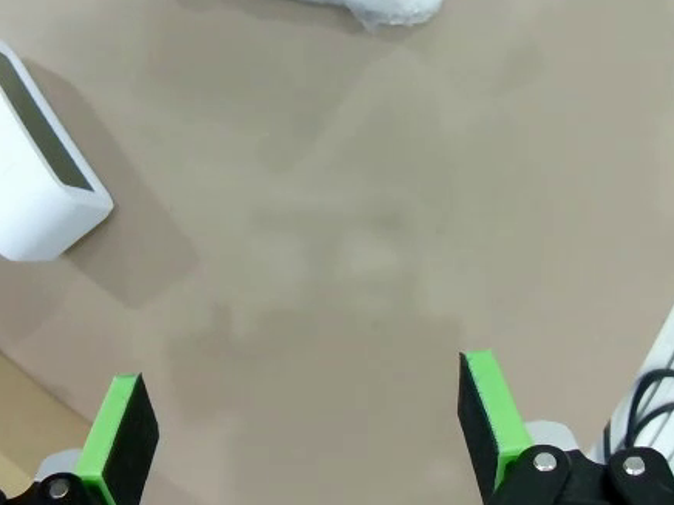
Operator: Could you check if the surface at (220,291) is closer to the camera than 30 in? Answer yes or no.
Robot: yes
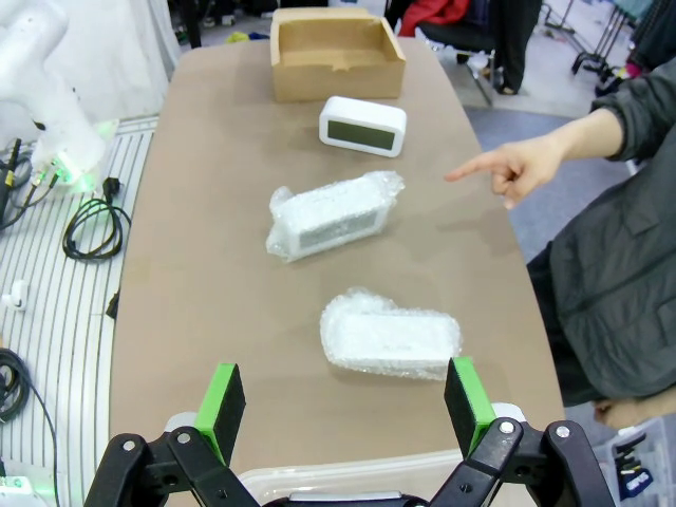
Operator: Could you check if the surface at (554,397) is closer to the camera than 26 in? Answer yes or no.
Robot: yes
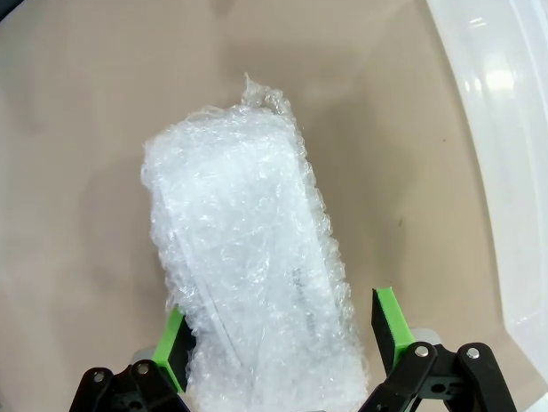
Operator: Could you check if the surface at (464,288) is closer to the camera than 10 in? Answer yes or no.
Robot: yes
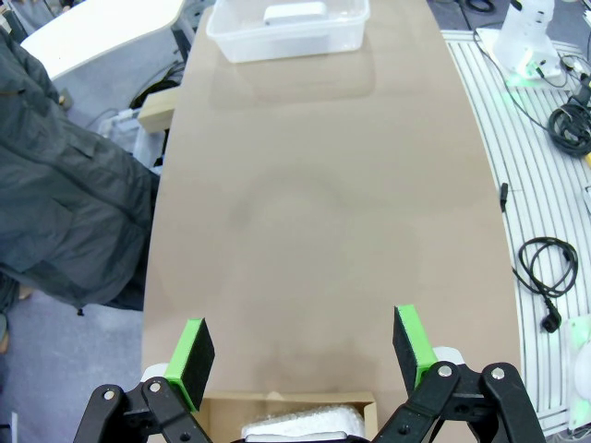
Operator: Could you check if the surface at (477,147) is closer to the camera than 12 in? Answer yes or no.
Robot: no
